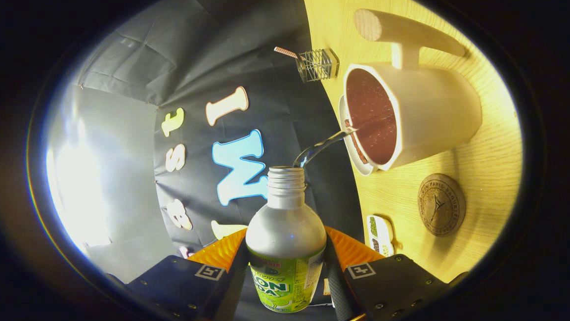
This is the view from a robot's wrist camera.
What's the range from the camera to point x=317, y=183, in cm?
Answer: About 58.4 cm
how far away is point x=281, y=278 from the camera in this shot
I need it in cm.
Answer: About 9.0 cm
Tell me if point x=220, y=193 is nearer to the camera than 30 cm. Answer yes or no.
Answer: No
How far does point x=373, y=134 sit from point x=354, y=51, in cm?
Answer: About 24.4 cm
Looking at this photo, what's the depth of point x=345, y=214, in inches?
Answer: About 21.4 in
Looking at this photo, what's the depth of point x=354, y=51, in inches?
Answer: About 8.2 in
